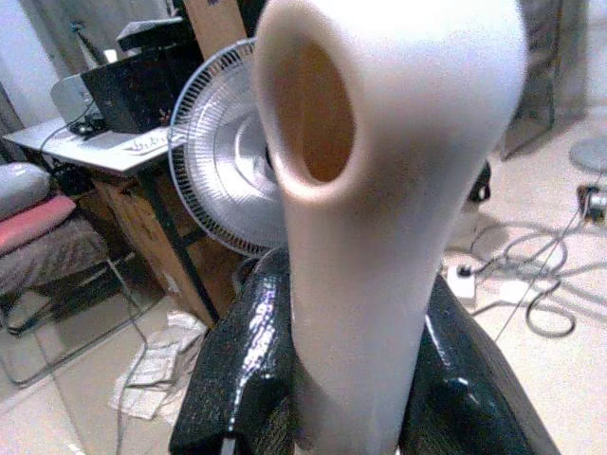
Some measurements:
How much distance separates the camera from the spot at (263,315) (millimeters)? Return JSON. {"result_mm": 63}
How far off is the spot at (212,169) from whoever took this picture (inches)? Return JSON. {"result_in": 28.8}
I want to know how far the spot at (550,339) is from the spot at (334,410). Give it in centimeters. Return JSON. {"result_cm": 106.7}
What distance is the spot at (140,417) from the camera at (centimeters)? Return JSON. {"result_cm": 100.6}
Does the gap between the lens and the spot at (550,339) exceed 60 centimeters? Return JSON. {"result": true}
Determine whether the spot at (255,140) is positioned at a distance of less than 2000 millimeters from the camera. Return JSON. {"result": true}
